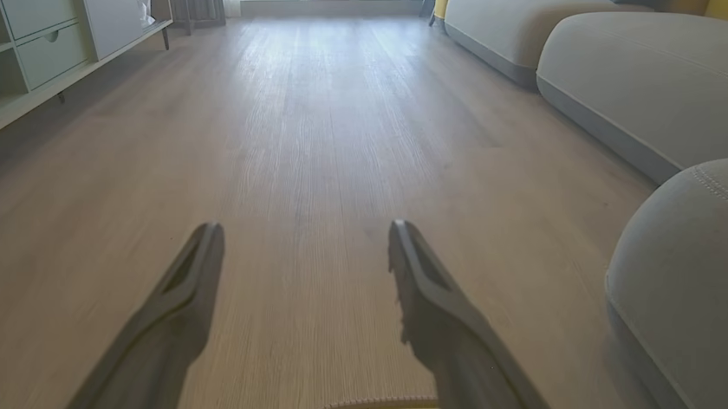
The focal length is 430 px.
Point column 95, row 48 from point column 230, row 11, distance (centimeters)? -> I'd say 188.2 cm.
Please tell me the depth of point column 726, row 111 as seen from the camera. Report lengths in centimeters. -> 94.1 cm.
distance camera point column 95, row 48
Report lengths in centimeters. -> Depth: 143.2 cm.
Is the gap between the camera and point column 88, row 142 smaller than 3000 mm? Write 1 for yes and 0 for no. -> 1
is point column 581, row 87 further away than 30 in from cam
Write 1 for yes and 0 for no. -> 1
